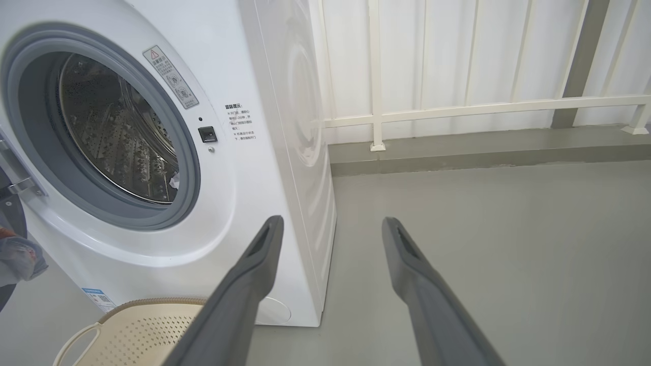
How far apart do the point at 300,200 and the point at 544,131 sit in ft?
3.93

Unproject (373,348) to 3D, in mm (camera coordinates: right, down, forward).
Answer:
(95, 330, 483)

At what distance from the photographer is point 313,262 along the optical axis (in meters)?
0.49

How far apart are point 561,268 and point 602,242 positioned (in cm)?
16.3

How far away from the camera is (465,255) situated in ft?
2.09

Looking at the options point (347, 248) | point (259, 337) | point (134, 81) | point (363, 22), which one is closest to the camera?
point (134, 81)

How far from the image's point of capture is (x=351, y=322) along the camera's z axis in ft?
1.76

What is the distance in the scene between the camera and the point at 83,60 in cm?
43.3

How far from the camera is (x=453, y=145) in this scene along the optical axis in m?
1.06

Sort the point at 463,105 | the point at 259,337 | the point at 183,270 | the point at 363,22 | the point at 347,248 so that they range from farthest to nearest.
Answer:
the point at 463,105 → the point at 363,22 → the point at 347,248 → the point at 259,337 → the point at 183,270

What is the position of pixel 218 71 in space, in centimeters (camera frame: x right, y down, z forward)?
(-12.2, -12.6, 28.4)

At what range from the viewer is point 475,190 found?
868 mm

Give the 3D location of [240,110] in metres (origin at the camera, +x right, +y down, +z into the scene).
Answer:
(-0.103, -0.086, 0.304)

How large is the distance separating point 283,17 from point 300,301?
48.3cm

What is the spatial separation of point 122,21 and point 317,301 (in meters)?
0.54

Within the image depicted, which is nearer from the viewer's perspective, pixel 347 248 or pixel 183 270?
pixel 183 270

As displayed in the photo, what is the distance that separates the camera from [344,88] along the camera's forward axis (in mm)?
1024

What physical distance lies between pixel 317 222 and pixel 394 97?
2.353 ft

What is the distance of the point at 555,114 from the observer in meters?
1.05

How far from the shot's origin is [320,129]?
0.60m

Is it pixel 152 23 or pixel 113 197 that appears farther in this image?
pixel 113 197

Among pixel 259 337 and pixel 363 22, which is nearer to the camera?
pixel 259 337

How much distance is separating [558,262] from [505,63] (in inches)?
29.32
